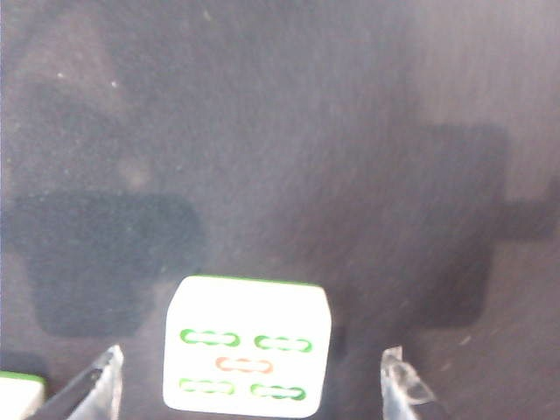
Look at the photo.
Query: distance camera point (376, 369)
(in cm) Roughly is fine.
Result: 14 centimetres
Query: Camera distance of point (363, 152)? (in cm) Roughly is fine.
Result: 12 centimetres
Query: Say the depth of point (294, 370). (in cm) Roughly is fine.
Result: 11 centimetres
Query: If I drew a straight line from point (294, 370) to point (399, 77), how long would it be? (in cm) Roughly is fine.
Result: 9 centimetres
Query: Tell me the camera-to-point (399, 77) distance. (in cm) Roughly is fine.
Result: 11 centimetres
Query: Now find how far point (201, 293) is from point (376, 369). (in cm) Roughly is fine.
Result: 7 centimetres
